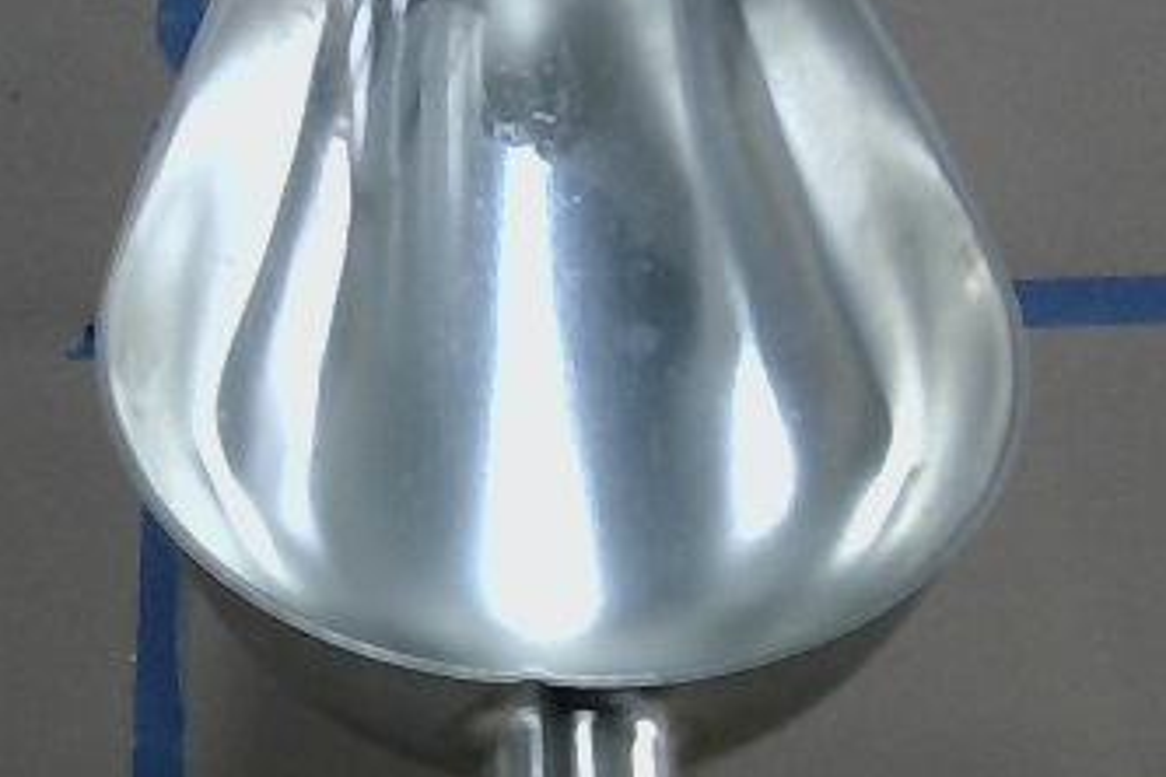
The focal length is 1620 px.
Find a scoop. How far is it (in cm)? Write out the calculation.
Pixel: (565, 330)
Endpoints: (283, 670), (1021, 348)
Span in pixels = √((1021 − 283)² + (670 − 348)²) = 805 px
True span ≈ 8.2 cm
Distance = focal length × true span / span in pixels = 1620 × 8.2 / 805 = 16.5 cm
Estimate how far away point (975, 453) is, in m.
0.158
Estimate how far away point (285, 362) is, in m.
0.168
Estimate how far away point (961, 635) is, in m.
0.300
